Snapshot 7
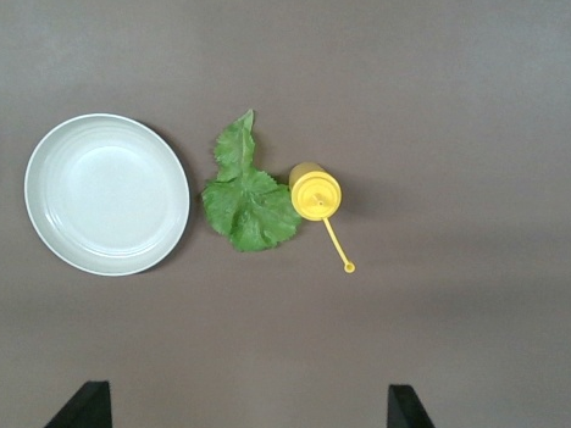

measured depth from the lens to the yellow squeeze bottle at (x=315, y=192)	446 mm
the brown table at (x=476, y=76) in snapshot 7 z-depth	565 mm
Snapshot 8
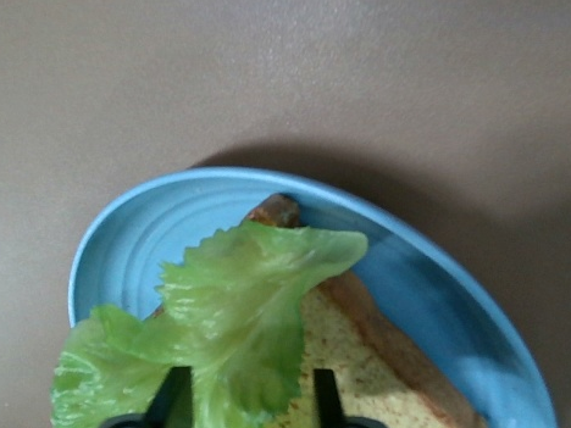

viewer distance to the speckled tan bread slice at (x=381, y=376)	164 mm
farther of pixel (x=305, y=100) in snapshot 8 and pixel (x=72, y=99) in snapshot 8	Pixel (x=72, y=99) in snapshot 8
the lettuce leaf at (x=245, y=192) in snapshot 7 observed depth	577 mm
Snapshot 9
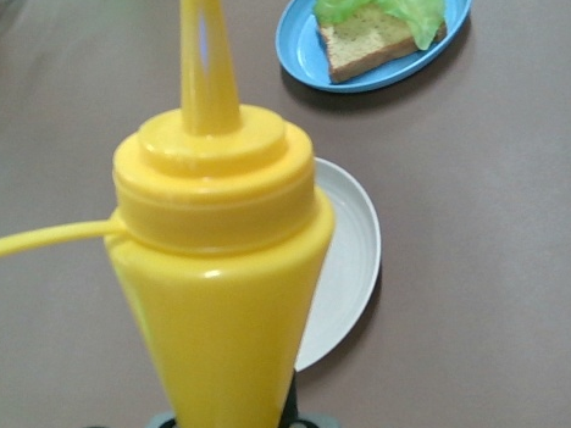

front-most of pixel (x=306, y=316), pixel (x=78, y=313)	Pixel (x=306, y=316)
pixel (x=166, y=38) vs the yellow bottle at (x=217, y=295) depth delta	558 mm
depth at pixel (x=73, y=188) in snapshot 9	565 mm
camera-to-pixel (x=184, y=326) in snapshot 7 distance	627 mm
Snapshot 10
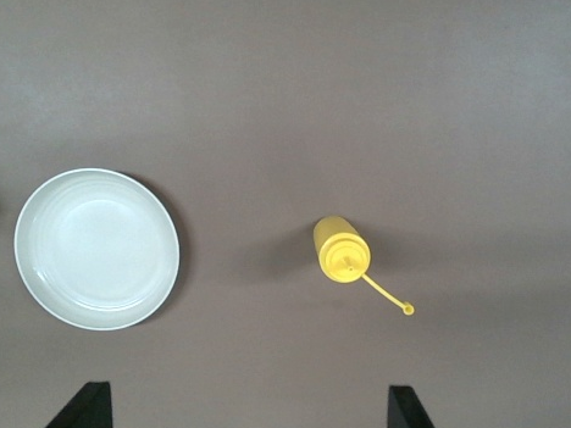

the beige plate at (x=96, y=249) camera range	578 mm
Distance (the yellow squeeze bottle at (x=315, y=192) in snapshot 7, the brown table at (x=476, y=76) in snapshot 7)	273 mm
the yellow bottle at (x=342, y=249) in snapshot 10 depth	435 mm
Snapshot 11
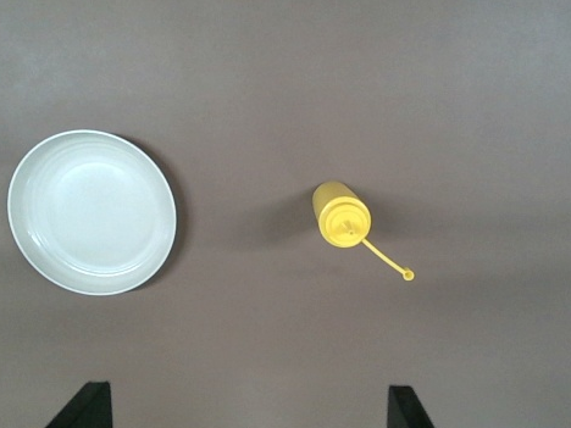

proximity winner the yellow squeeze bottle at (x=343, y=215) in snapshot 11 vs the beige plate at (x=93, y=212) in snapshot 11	The yellow squeeze bottle
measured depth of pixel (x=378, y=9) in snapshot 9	472 mm
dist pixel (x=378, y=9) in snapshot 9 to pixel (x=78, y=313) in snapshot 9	428 mm
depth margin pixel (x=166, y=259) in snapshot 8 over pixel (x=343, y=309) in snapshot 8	40 mm
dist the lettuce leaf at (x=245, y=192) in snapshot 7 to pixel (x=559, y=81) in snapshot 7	400 mm
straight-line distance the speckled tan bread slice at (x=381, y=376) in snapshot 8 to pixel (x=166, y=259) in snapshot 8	99 mm
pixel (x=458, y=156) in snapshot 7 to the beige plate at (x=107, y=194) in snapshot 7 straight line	436 mm
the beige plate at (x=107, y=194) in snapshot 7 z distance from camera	587 mm
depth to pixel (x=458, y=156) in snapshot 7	583 mm
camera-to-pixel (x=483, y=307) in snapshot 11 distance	591 mm
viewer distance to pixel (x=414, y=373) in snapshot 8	162 mm
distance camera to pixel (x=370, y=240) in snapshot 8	158 mm
